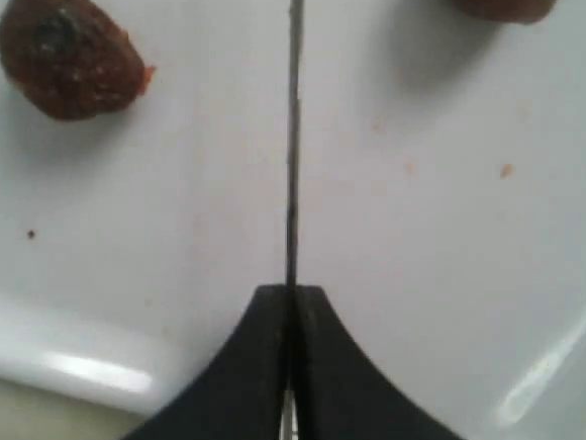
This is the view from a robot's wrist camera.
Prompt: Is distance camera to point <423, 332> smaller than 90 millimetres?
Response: no

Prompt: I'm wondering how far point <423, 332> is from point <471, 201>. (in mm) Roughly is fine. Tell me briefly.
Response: ~44 millimetres

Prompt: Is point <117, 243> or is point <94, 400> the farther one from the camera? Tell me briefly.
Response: Point <94, 400>.

